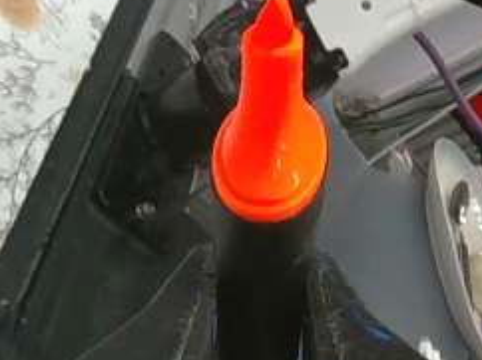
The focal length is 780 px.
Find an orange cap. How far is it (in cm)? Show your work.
Position in the image: (269, 164)
Endpoints: (253, 219), (302, 36)
Size in the image = √((302 − 253)² + (219 − 36)²) = 189 px
Physical size ≈ 2.5 cm
Distance = focal length × physical size ÷ size in the image = 780 × 2.5 ÷ 189 = 10.3 cm
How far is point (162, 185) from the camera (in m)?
0.545
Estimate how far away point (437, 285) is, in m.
0.871
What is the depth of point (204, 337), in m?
0.099
